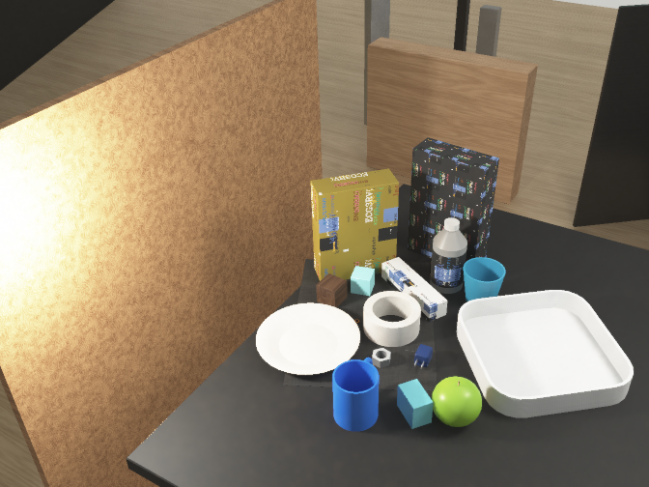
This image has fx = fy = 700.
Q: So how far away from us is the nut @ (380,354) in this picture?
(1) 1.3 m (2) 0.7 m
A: (1)
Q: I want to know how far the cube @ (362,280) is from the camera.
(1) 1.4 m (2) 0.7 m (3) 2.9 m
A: (1)
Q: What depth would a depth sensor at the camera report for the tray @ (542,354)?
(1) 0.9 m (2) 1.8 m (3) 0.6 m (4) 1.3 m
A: (4)
